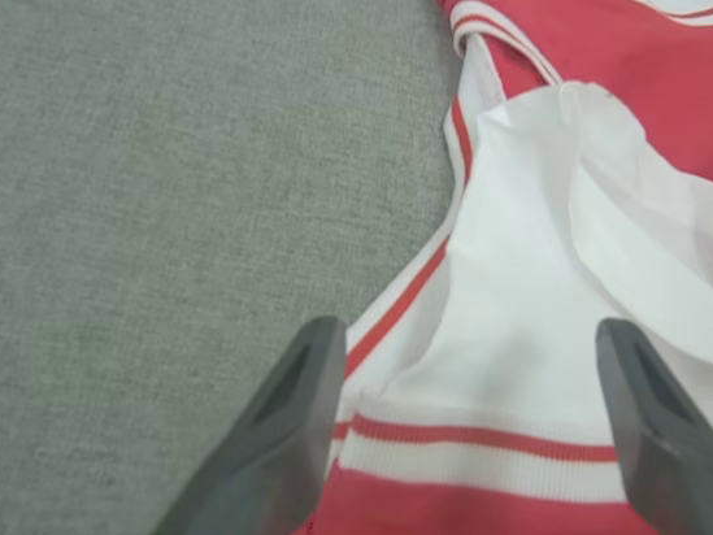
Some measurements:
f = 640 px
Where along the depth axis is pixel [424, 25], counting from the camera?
230 mm
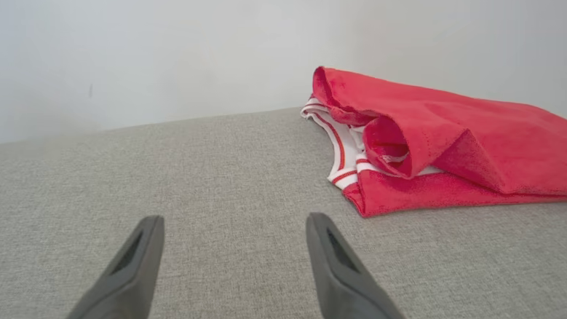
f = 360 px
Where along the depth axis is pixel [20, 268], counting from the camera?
184 mm
